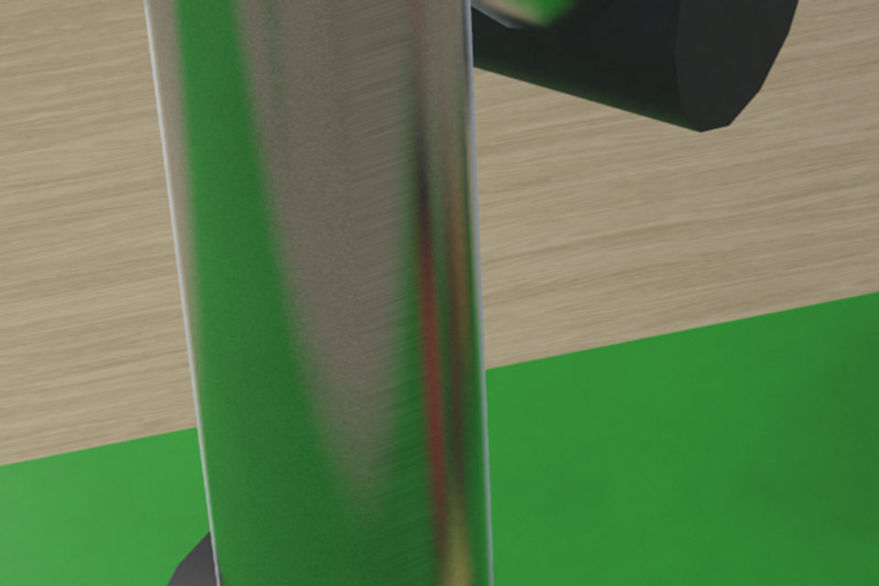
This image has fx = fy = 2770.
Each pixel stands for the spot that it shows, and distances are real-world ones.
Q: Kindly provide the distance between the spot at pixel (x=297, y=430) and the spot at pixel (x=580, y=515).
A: approximately 0.363 meters
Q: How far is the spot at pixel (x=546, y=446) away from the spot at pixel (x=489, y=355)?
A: approximately 1.074 meters
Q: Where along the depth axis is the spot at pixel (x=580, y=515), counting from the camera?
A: approximately 1.071 meters
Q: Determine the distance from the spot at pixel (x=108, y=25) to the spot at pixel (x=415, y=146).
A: approximately 1.951 meters
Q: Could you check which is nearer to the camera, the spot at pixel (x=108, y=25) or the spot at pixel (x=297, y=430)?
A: the spot at pixel (x=297, y=430)
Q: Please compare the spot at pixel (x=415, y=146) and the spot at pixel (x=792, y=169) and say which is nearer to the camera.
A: the spot at pixel (x=415, y=146)
